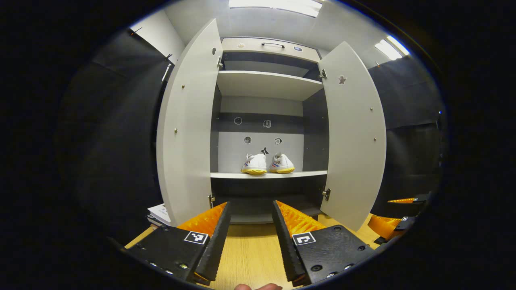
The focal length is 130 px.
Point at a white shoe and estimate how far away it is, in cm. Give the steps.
Pixel: (255, 165)
Edge pixels: (243, 164), (266, 163)
Size in pixels = √((266 - 243)² + (164 - 163)²) = 23 px
True size ≈ 7.3 cm
Distance = focal length · true size / size in pixels = 130 · 7.3 / 23 = 41.3 cm
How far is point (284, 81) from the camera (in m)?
0.490
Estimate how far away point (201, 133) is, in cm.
33.6
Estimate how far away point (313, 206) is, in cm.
48.3
